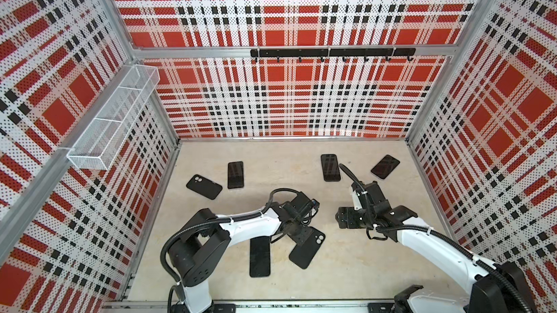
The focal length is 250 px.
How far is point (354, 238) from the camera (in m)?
0.911
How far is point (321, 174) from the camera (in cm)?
110.1
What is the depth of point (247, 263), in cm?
85.4
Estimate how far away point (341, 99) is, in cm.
112.2
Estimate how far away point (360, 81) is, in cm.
104.0
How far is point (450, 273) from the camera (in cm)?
48.2
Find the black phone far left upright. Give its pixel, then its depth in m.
(236, 177), 1.078 m
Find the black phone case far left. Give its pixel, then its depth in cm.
(200, 184), 106.7 cm
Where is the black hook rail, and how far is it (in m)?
(255, 53), 0.891 m
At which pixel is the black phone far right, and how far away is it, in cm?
(388, 164), 116.0 cm
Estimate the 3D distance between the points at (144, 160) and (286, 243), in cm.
66.7
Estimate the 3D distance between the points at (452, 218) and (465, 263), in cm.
62.2
